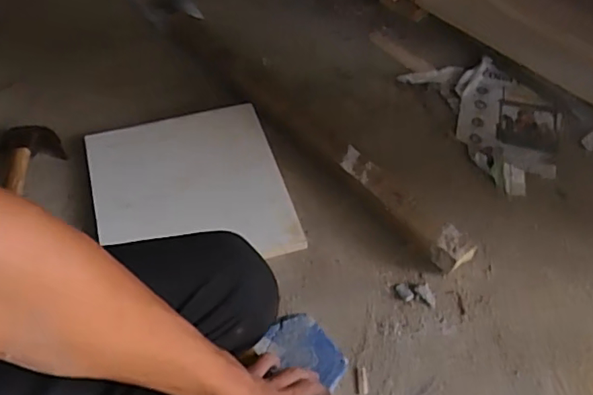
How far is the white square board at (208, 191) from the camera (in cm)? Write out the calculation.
Opposite edges: (90, 181), (284, 181)
True span ≈ 29.4 cm
Span in the image = 284 − 90 = 194 px
Focal length ≈ 530 px
Depth = focal length × true span / span in the image = 530 × 29.4 / 194 = 80.3 cm
